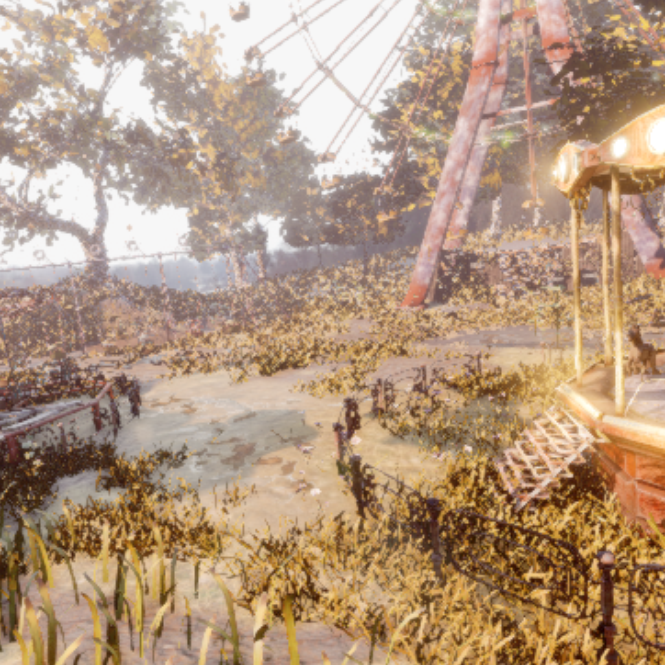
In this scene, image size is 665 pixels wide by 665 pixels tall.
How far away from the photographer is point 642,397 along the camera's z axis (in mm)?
9814

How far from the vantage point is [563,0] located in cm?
4106

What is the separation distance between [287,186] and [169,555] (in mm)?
72932

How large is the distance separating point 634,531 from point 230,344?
28107mm

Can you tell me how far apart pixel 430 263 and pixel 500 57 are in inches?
636

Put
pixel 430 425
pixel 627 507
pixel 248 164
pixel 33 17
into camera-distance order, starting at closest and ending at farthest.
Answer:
pixel 627 507, pixel 430 425, pixel 33 17, pixel 248 164

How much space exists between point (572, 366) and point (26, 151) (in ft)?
124

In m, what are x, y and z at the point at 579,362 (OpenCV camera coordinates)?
(4.03, 0.55, 10.40)

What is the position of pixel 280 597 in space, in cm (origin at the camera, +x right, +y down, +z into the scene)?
(-65, 320, 686)

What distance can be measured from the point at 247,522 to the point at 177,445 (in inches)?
209

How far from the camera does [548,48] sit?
3949 centimetres

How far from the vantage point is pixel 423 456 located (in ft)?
39.5

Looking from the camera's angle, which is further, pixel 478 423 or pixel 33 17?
pixel 33 17

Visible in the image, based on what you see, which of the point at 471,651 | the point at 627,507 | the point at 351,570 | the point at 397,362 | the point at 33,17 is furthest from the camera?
the point at 33,17

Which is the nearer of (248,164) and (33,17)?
(33,17)

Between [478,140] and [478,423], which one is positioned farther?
[478,140]

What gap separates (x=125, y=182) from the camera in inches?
2541

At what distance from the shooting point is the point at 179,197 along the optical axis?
71.7 m

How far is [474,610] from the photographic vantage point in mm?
6743

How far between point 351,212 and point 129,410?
53872 mm

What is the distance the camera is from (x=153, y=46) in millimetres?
52461

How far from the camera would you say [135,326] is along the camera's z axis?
44.8 metres

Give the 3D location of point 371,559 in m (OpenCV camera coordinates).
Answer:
(0.49, 3.05, 7.82)
